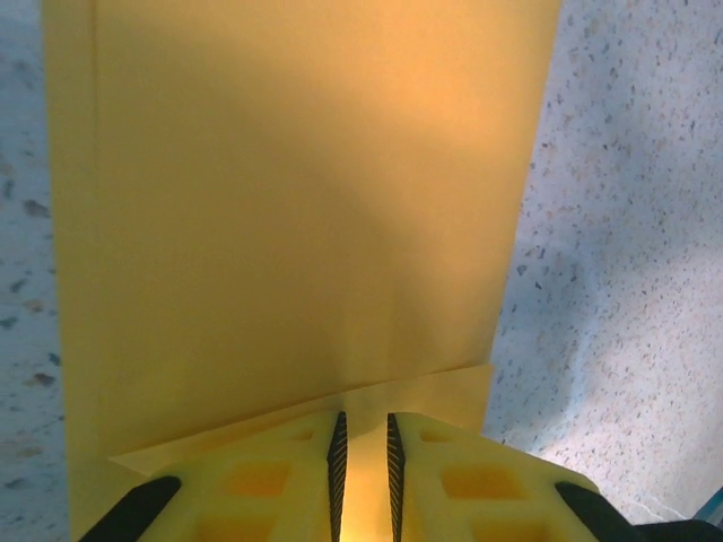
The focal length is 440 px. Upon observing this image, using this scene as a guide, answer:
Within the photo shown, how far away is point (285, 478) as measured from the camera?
68 millimetres

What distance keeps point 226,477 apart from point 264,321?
2.6 cm

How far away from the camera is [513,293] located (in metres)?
0.126

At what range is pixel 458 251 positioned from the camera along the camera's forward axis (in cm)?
10.6

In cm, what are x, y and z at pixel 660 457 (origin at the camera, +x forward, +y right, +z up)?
(27.7, 19.0, -12.0)

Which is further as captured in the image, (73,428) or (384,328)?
(384,328)

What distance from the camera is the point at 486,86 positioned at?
0.097m

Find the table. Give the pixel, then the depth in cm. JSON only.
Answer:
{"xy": [633, 226], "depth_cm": 16.3}

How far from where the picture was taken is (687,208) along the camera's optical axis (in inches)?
7.51

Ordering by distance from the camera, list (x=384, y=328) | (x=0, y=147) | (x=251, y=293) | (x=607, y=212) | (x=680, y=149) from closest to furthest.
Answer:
(x=0, y=147)
(x=251, y=293)
(x=384, y=328)
(x=607, y=212)
(x=680, y=149)

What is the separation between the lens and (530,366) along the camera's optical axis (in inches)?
5.64

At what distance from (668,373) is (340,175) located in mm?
245

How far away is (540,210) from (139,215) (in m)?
0.102

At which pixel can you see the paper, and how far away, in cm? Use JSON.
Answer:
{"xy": [295, 203], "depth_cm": 7.7}

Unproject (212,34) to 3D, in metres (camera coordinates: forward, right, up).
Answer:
(0.062, -0.021, 0.034)

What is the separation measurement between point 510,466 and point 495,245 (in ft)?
0.200

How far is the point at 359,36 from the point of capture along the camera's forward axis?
76mm

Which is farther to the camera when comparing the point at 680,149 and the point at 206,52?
the point at 680,149

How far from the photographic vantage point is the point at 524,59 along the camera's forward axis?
10.2 cm
